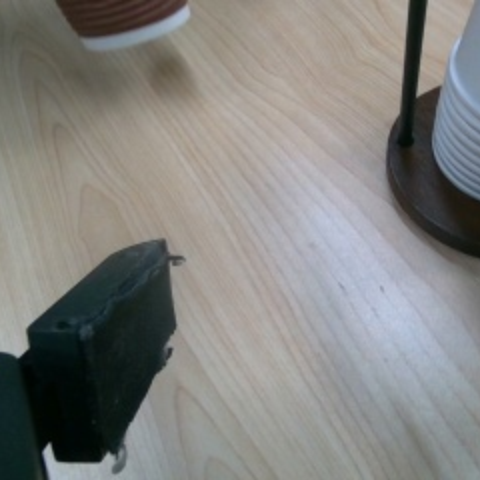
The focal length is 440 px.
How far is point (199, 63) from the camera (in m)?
0.282
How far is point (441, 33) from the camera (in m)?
0.276
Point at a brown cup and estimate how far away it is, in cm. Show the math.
Pixel: (113, 25)
Edge pixels: (71, 25), (181, 25)
Apparent span = 181 − 71 = 110 px
Actual span ≈ 5.5 cm
Depth = focal length × actual span / apparent span = 440 × 5.5 / 110 = 22.0 cm
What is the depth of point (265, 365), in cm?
17.9
